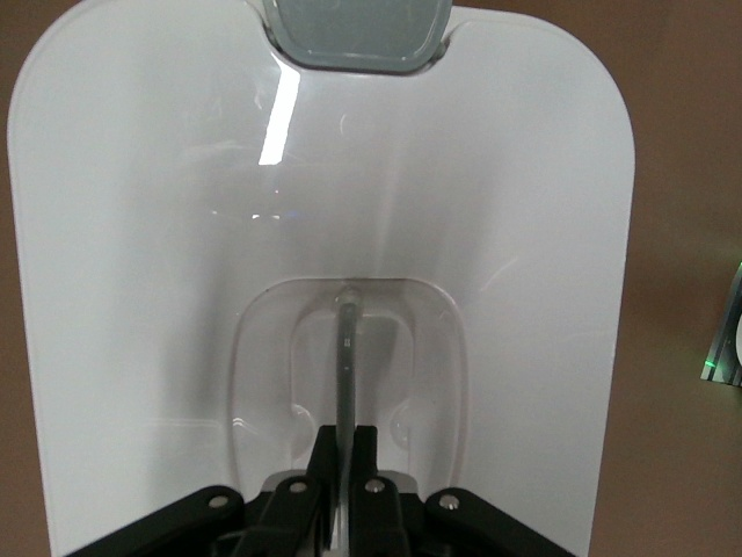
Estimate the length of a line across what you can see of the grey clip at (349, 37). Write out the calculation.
True size ≈ 6.9 cm
Opposite edges: (269, 37), (442, 37)
Apparent size = 442 - 269 = 173 px
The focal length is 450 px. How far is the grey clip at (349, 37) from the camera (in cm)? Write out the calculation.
Distance = focal length · true size / apparent size = 450 · 6.9 / 173 = 17.9 cm
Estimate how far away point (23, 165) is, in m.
0.170
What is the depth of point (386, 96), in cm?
18.5
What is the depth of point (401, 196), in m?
0.198
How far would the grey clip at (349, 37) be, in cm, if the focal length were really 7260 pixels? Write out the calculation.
Distance = focal length · true size / apparent size = 7260 · 6.9 / 173 = 289.6 cm
